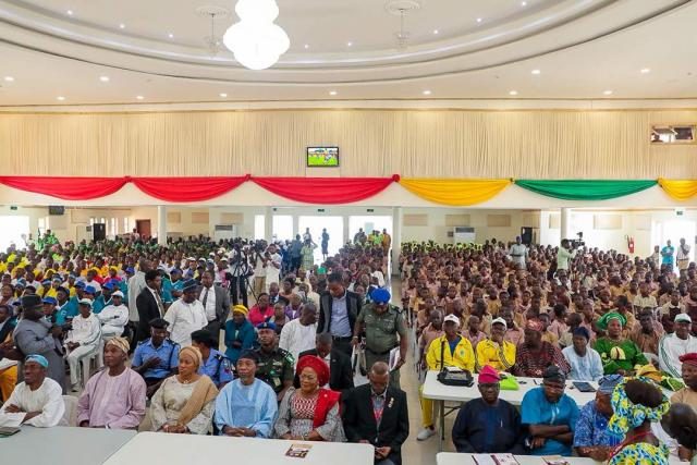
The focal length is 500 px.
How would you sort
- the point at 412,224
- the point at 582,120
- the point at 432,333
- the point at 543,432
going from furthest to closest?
the point at 412,224
the point at 582,120
the point at 432,333
the point at 543,432

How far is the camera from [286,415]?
385 cm

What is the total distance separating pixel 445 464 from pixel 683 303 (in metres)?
6.80

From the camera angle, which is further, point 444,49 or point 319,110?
point 319,110

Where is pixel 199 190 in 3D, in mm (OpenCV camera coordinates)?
(-4008, -1145, 13383)

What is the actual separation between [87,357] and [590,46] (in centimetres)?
961

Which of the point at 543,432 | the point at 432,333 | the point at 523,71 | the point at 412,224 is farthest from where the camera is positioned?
the point at 412,224

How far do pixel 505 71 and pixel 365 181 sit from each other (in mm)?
4362

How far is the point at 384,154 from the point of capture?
43.3ft

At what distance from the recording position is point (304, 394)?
3.85 metres

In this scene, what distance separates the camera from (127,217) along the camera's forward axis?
954 inches

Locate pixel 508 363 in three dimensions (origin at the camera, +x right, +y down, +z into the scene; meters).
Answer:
(1.71, 1.40, 5.33)

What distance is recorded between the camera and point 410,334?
8.95m

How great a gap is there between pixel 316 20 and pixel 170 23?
8.91ft

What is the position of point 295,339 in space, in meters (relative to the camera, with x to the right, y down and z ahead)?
(-0.59, 1.19, 5.55)

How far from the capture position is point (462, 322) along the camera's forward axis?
288 inches

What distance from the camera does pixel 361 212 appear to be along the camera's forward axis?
23.0m

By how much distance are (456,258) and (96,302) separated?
9069 mm

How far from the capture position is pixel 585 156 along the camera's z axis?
510 inches

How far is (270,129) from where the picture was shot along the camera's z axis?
13.4m

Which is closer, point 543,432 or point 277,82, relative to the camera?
point 543,432

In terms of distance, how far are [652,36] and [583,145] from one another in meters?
4.68

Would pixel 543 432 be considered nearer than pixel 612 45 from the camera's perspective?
Yes
